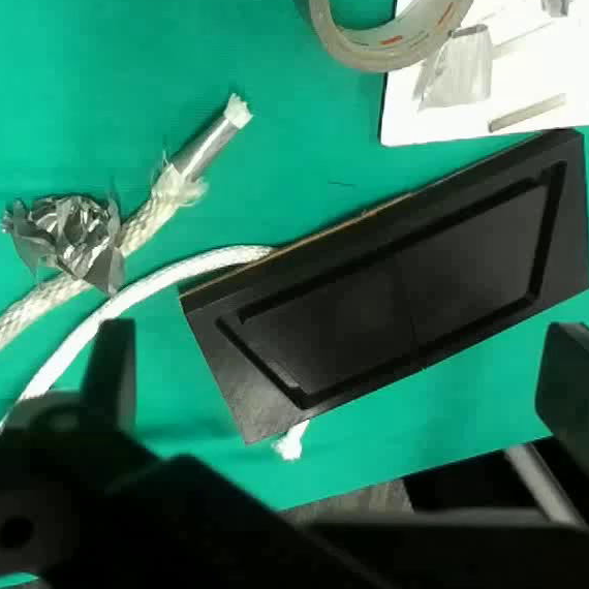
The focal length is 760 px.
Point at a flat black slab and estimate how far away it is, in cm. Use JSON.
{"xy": [392, 293], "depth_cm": 56.8}
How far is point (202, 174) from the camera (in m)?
0.496
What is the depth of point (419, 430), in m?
0.682
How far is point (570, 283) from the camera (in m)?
0.611
